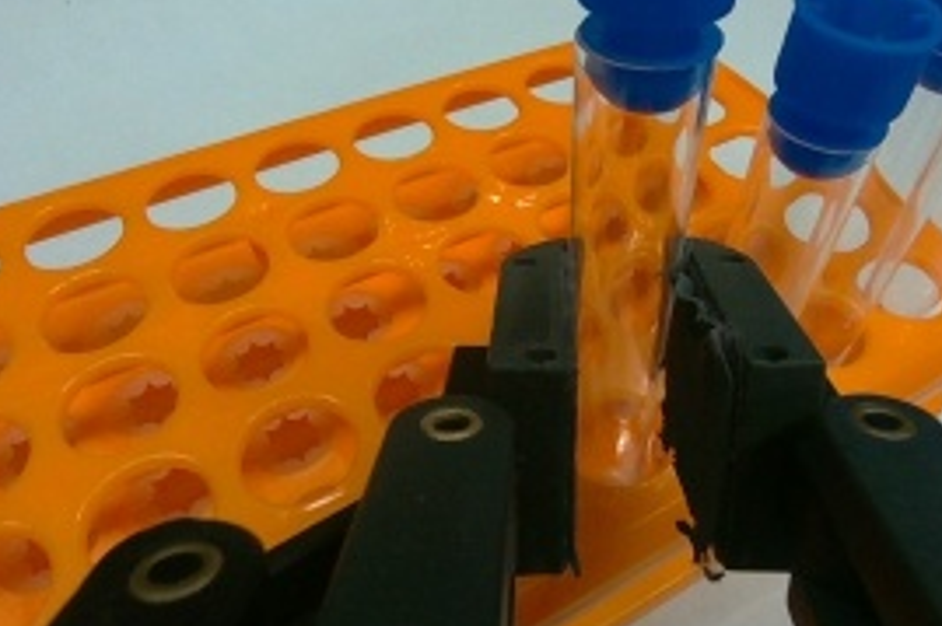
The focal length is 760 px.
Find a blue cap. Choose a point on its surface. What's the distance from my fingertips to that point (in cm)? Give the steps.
Where the fingertips would meet: pixel (615, 331), depth ≈ 11.4 cm
Blue cap: pixel (866, 29), depth ≈ 8.4 cm
Ahead = object depth − fingertip depth = 8.4 − 11.4 = -3.0 cm
Right of the fingertips ≈ 2.6 cm
Down from the fingertips ≈ -3.6 cm
Straight-line distance = √(ahead² + right² + down²) = √((-3.0)² + 2.6² + (-3.6)²) = 5.4 cm
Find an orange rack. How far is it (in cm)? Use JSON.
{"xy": [131, 354], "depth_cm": 13.2}
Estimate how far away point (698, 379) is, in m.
0.083
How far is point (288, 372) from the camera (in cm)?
13.3
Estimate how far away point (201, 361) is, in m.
0.132
